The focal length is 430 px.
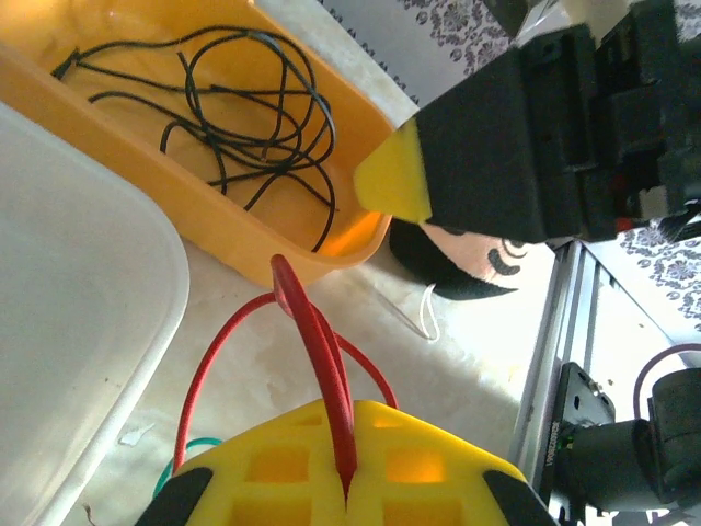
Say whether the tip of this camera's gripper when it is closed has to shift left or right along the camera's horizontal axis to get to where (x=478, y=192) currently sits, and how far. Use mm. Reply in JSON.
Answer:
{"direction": "right", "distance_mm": 42}

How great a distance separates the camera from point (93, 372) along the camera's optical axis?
0.201 meters

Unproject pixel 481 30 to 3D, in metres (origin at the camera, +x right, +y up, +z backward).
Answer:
(0.159, 0.272, -0.492)

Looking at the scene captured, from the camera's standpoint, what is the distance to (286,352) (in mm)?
265

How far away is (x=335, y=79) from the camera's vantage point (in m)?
0.308

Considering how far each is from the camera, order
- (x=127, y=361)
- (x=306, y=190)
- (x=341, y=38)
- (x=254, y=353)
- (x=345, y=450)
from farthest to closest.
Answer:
(x=341, y=38)
(x=306, y=190)
(x=254, y=353)
(x=127, y=361)
(x=345, y=450)

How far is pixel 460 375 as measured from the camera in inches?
13.29

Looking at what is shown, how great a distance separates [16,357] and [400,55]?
1.720ft

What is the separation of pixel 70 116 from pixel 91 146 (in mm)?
16

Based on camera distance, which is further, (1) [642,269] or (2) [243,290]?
(1) [642,269]

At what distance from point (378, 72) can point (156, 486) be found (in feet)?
1.465

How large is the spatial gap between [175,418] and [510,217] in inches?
7.18

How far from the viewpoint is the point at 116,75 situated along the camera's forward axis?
10.89 inches

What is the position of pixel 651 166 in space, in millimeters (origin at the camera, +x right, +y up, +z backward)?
(90, 29, -124)

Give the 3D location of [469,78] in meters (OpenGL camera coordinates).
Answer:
(0.039, 0.058, -0.131)

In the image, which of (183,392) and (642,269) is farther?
(642,269)

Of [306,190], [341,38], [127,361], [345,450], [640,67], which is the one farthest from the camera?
[341,38]

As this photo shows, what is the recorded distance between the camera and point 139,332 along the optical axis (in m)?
0.218

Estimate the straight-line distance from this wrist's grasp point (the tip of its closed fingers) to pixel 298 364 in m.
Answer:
0.176

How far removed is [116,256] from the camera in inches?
8.15

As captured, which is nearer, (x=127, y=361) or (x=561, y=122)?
(x=561, y=122)

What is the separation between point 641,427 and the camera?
30.6 centimetres

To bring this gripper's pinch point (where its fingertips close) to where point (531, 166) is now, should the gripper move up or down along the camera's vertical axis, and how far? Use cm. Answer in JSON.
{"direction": "up", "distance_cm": 6.5}

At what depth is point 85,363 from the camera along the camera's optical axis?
20.1 cm

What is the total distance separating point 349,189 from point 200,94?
5.16 inches

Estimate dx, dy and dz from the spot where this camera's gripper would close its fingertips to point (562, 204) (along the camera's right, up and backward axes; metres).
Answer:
(0.068, 0.054, -0.040)

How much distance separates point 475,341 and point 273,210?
0.661 feet
